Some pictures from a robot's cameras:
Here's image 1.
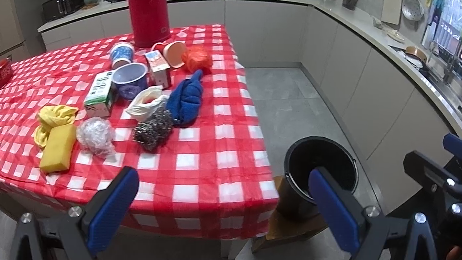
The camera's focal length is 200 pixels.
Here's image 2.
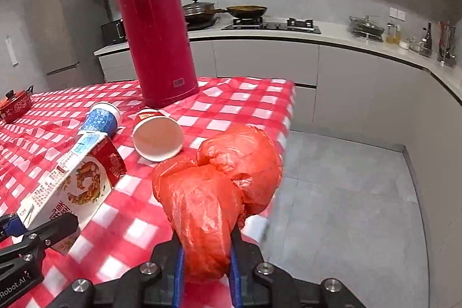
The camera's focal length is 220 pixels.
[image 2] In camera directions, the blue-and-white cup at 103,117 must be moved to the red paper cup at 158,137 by 117 millimetres right, 48 millimetres down and 59 millimetres back.
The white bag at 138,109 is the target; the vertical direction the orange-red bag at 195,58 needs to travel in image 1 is down.
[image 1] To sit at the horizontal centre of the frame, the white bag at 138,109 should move right.
